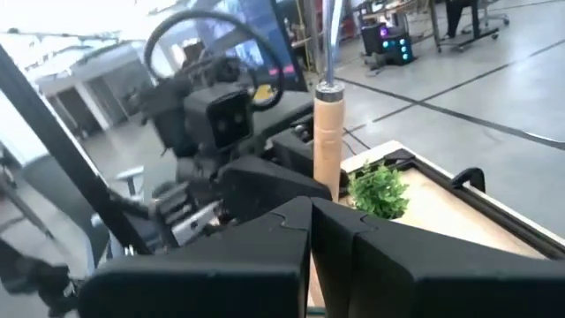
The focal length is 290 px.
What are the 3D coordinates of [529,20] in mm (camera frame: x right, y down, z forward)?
(3662, -2078, 4240)

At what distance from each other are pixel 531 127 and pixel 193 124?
8.852 ft

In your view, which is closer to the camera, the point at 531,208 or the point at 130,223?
the point at 130,223

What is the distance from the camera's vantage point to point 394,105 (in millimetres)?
3392

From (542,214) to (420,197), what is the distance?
137.5 cm

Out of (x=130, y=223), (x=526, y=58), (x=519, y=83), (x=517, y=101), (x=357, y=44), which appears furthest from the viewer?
(x=357, y=44)

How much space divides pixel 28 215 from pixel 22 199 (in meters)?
0.189

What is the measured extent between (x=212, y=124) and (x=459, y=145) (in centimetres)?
250.8

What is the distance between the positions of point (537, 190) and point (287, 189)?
2.056 metres

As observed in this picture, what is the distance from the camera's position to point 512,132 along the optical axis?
217.7 cm

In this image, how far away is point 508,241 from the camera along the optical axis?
47.5 centimetres

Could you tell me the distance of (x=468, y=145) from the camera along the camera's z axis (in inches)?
87.94

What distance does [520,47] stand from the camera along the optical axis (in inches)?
137.54

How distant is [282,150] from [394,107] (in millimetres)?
3416

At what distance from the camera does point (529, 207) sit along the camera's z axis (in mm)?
1562

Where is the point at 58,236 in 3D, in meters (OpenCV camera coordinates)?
(-2.277, 0.768, 2.892)

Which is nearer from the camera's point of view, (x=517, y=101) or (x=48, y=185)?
(x=48, y=185)

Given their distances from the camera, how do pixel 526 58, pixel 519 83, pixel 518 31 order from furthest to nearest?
1. pixel 518 31
2. pixel 526 58
3. pixel 519 83

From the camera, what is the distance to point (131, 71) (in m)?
4.519

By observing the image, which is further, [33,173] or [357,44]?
[357,44]

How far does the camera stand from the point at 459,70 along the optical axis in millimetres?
3566

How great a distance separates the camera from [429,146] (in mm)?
2405

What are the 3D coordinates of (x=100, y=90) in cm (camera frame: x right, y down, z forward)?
(-281.0, -108.0, 438.7)
